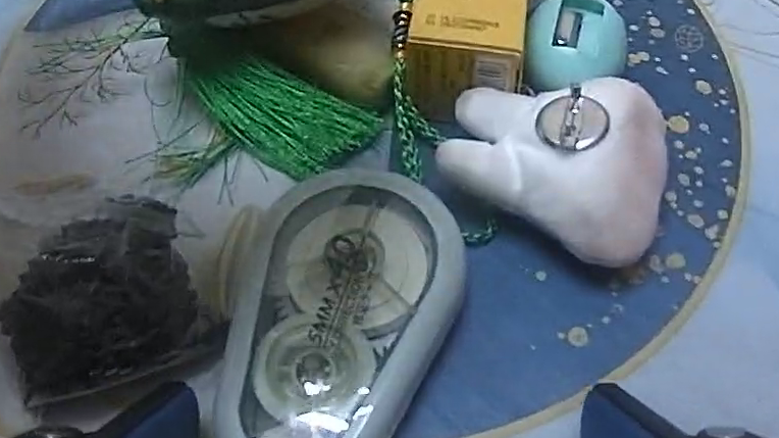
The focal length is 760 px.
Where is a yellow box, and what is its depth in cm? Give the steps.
Pixel: (470, 7)
Edges: (413, 1), (526, 11)
Apparent size = √((526 - 413)² + (11 - 1)²) = 113 px
True size ≈ 3.1 cm
Distance = focal length · true size / apparent size = 760 · 3.1 / 113 = 20.8 cm
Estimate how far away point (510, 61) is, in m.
0.193
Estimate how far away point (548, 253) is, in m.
0.194
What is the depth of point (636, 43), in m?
0.237
